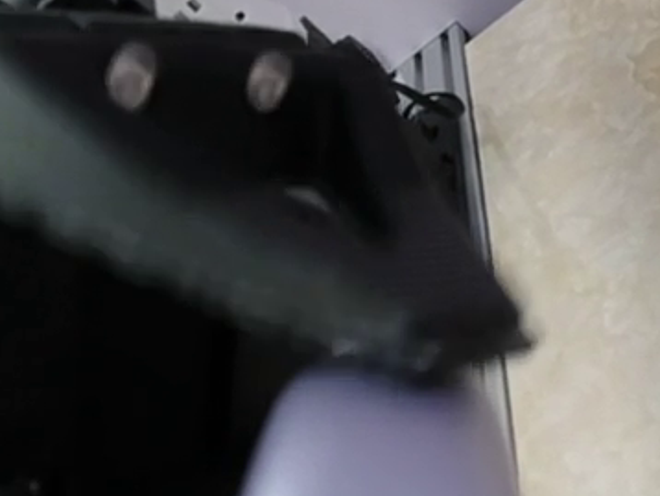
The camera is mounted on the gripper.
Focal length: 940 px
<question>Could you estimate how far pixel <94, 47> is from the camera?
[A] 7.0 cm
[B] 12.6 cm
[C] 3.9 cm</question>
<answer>B</answer>
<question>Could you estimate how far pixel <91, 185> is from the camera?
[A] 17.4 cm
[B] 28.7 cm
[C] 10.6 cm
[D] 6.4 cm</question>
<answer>C</answer>
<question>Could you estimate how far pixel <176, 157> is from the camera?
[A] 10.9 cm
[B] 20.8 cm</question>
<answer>A</answer>
